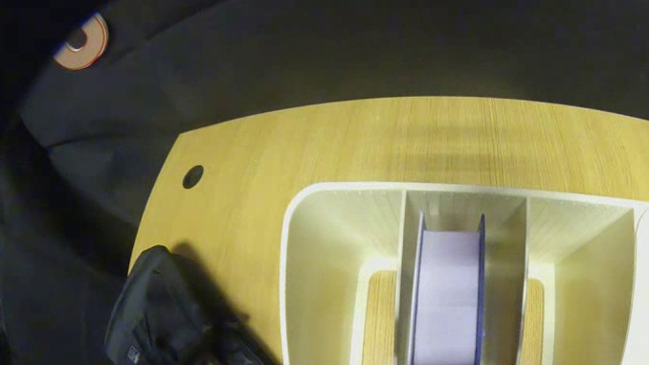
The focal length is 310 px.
1. Between the blue-edged book at [442, 332] and the spot at [525, 118], which is nearer the lens? Reply in plain English.
Closer: the blue-edged book at [442, 332]
2. The cream bookshelf at [318, 284] is how far from the camera? Round it. Reply in plain English.
Somewhere near 26 cm.
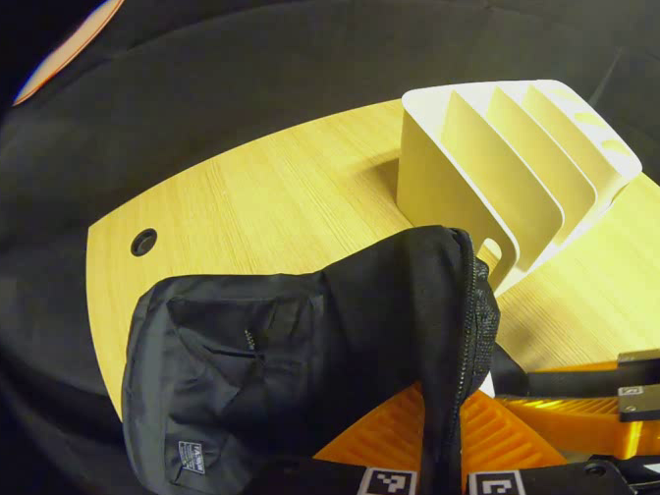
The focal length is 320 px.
3. Between the spot at [447, 54] and the black schoolbag at [274, 357], which is nearer the lens? Reply in plain English.
Closer: the black schoolbag at [274, 357]
4. The white bookshelf at [500, 170] is how far from the camera? Round it. Reply in plain English.
Somewhere near 31 cm.
